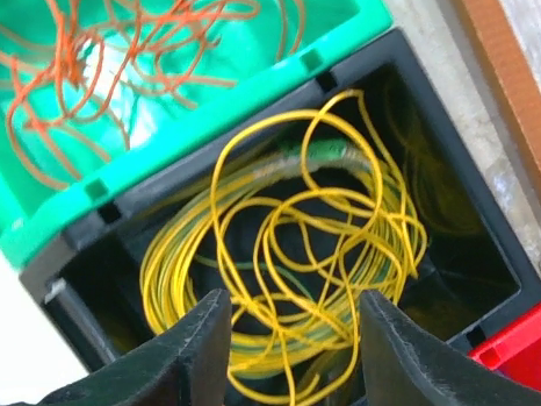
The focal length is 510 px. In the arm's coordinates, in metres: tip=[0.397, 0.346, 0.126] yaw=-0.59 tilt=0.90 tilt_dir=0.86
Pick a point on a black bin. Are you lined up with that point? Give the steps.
Black bin: at (476, 290)
Going straight down, the gripper lands at: (265, 277)
Gap right in the picture: about 0.088 m
Gap up in the picture: about -0.005 m
Picture right, in the arm's axes = (cos(yaw), sin(yaw)) = (cos(-0.59), sin(-0.59)) = (0.831, -0.556)
Picture up, in the arm's axes = (-sin(yaw), cos(yaw)) = (0.556, 0.831)
Move = gap right * picture right + gap up * picture up = 0.088 * (0.831, -0.556) + (-0.005) * (0.556, 0.831) = (0.070, -0.053) m
Goal = tip + move = (0.397, 0.346) + (0.070, -0.053) = (0.467, 0.293) m
Length of the move = sqrt(0.070^2 + (-0.053)^2) = 0.088 m
Lined up (within 0.02 m)? 0.088 >= 0.02, so no
